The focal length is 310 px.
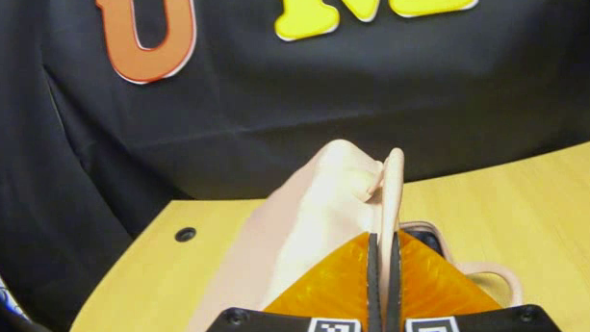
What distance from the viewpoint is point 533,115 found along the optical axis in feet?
1.350

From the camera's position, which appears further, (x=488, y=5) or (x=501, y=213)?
(x=501, y=213)

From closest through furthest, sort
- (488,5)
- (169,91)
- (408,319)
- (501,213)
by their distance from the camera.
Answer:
(408,319) < (488,5) < (501,213) < (169,91)

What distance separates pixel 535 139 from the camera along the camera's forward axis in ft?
1.439

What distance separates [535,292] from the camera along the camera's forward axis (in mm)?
273

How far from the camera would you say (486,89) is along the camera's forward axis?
40.7 centimetres

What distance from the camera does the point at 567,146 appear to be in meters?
0.430

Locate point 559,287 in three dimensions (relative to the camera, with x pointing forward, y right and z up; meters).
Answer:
(0.256, 0.308, -0.208)

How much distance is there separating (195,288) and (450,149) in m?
0.518

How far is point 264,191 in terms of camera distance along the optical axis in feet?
2.131

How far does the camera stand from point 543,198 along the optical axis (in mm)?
389

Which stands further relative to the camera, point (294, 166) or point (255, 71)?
point (294, 166)

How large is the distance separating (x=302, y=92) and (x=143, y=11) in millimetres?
399

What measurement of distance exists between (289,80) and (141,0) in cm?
39.2

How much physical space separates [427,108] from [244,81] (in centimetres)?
31.8

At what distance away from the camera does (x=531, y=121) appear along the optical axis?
0.420 metres

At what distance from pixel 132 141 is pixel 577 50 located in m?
0.951

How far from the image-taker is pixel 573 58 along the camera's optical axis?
12.83 inches

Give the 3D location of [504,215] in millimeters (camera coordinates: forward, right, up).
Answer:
(405, 325, -108)

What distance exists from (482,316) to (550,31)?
0.519 meters

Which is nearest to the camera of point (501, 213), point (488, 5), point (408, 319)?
point (408, 319)

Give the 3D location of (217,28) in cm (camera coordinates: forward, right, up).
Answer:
(47.9, -15.3, 25.9)
